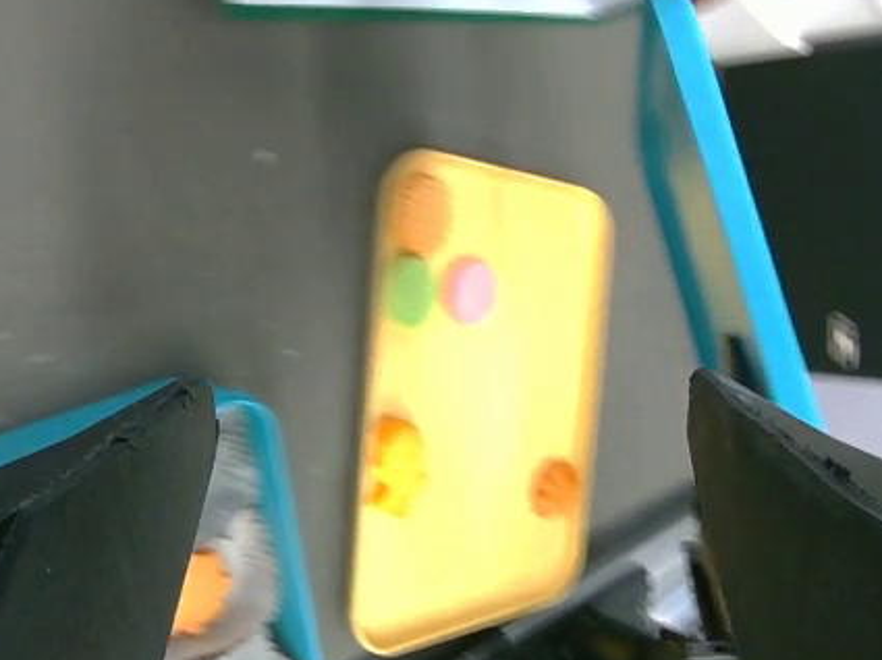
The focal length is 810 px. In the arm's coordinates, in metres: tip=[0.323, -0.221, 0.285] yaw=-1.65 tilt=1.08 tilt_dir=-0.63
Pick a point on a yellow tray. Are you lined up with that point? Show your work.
Yellow tray: at (494, 256)
Going straight down, the gripper lands at: (9, 326)
Gap right in the image ≈ 0.302 m
Gap up in the image ≈ 0.033 m
Image right, in the arm's axes = (cos(yaw), sin(yaw)) = (cos(-1.65), sin(-1.65)) = (-0.079, -0.997)
Image up, in the arm's axes = (-sin(yaw), cos(yaw)) = (0.997, -0.079)
Move = gap right · image right + gap up · image up = 0.302 · (-0.079, -0.997) + 0.033 · (0.997, -0.079) = (0.009, -0.304) m
Target = tip + move = (0.323, -0.221) + (0.009, -0.304) = (0.332, -0.525) m
Distance to move = √(0.009² + (-0.304)²) = 0.304 m
Lined up (within 0.02 m)? 0.304 ≥ 0.02, so no
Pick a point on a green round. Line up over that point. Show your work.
Green round: at (411, 285)
Going straight down, the gripper lands at: (9, 326)
Gap right in the image ≈ 0.222 m
Gap up in the image ≈ 0.015 m
Image right, in the arm's axes = (cos(yaw), sin(yaw)) = (cos(-1.65), sin(-1.65)) = (-0.079, -0.997)
Image up, in the arm's axes = (-sin(yaw), cos(yaw)) = (0.997, -0.079)
Move = gap right · image right + gap up · image up = 0.222 · (-0.079, -0.997) + 0.015 · (0.997, -0.079) = (-0.003, -0.223) m
Target = tip + move = (0.323, -0.221) + (-0.003, -0.223) = (0.320, -0.444) m
Distance to move = √((-0.003)² + (-0.223)²) = 0.223 m
Lined up before moving (within 0.02 m)? 0.223 ≥ 0.02, so no
